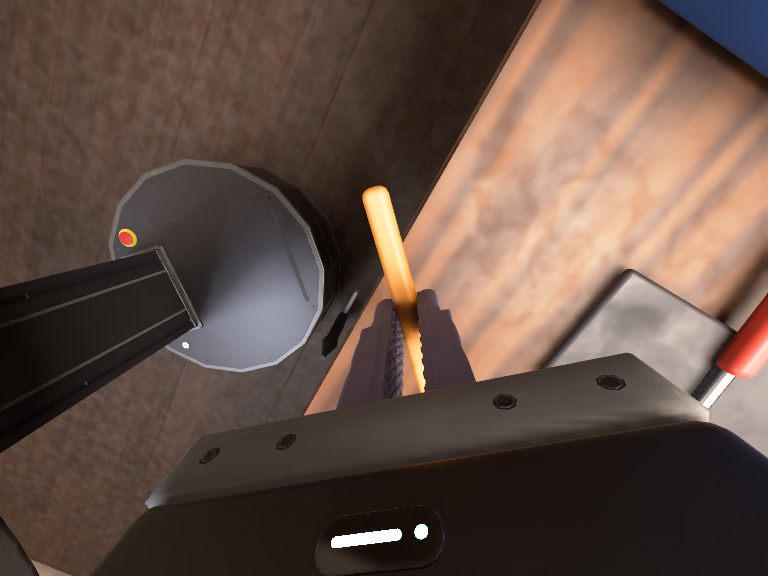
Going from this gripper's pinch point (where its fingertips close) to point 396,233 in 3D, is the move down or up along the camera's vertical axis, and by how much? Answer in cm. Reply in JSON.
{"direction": "up", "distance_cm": 4.4}

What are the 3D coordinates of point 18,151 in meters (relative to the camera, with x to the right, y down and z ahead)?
(-1.197, -0.447, 0.980)

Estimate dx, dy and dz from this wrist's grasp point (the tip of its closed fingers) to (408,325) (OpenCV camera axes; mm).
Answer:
(-2, 7, -12)

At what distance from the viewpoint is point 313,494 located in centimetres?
5.4

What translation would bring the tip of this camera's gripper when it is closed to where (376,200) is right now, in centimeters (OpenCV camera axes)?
(-2.0, -5.9, -3.3)

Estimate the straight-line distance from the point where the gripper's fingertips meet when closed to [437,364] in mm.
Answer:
85

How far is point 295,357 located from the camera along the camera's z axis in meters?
1.151

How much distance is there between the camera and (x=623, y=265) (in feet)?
0.777

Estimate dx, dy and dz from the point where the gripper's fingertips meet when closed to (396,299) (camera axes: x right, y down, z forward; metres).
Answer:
(-0.009, -0.009, -0.016)

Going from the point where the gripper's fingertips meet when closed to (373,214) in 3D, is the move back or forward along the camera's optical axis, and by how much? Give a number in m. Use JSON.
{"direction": "back", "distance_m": 0.030}

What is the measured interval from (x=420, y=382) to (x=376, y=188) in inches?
4.58

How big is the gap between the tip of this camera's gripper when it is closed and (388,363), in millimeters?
72

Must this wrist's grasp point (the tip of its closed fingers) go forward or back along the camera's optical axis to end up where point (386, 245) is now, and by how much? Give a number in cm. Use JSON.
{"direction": "back", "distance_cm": 2.6}

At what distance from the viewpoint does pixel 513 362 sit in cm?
27.0

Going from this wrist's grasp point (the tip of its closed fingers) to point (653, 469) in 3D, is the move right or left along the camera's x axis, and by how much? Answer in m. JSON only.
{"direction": "right", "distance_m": 0.022}

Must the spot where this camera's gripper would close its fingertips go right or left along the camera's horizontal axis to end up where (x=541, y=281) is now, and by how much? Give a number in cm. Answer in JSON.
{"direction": "right", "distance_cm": 11.3}

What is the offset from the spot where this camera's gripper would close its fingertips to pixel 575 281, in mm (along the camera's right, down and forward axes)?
(140, -20, 59)

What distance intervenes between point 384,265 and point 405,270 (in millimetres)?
12

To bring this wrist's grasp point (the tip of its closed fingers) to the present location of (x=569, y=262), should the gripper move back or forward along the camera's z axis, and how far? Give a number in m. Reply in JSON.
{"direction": "forward", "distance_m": 0.055}
